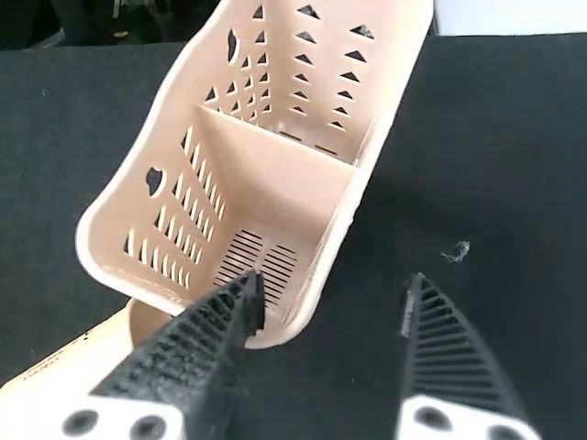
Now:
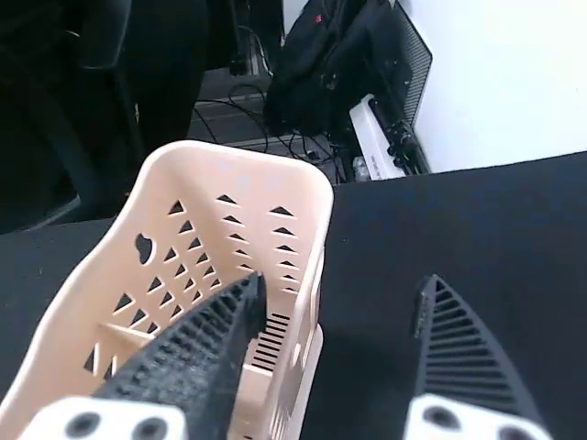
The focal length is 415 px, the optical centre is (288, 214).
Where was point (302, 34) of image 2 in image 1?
out of view
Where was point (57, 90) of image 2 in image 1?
out of view
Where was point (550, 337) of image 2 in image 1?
[524, 202]
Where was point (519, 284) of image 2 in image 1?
[507, 153]
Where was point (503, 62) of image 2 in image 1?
out of view
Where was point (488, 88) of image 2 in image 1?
out of view
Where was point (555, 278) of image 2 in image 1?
[542, 150]
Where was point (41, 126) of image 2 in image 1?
out of view
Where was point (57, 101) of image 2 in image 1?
out of view
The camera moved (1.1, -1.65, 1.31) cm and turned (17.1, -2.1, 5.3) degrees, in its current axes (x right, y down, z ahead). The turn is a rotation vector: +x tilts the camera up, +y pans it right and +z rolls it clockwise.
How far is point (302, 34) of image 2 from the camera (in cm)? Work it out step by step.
Match in image 1: out of view, so can't triangulate
Depth ≈ 90.8 cm
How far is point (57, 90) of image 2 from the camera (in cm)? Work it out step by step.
Match in image 1: out of view, so can't triangulate
Depth ≈ 59.0 cm
